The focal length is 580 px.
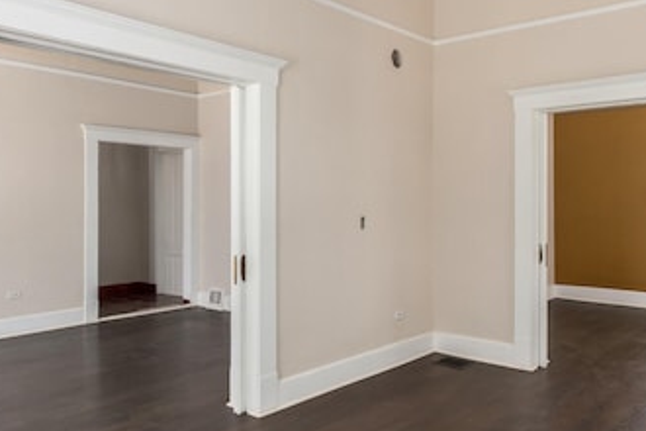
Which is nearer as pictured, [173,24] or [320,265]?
[173,24]

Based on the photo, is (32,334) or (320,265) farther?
(32,334)

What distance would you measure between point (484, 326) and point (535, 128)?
5.66 feet

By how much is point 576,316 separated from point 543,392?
291cm

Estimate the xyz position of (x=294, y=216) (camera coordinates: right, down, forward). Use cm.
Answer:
(-17, 0, 403)

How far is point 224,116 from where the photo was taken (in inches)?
294

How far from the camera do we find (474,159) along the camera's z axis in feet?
16.0

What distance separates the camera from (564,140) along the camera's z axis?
25.5 feet

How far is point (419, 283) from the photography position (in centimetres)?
505

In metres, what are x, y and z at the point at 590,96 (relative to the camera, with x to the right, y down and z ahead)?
(2.02, -0.89, 4.10)

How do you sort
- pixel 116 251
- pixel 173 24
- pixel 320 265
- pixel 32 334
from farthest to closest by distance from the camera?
pixel 116 251 → pixel 32 334 → pixel 320 265 → pixel 173 24

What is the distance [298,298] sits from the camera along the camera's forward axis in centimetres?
407

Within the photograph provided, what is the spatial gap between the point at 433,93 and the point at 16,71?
4.34 metres

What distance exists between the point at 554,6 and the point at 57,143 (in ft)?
17.4

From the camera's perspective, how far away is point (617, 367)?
14.8 feet

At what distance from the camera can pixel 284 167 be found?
396 centimetres

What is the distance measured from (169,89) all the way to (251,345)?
4.69 meters

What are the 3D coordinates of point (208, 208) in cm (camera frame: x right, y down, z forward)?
(-143, -10, 770)

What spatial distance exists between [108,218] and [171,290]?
5.24ft

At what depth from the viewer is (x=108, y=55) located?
314 cm

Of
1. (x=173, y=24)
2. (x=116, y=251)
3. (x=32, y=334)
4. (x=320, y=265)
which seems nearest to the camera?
(x=173, y=24)

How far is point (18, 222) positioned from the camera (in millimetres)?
6428
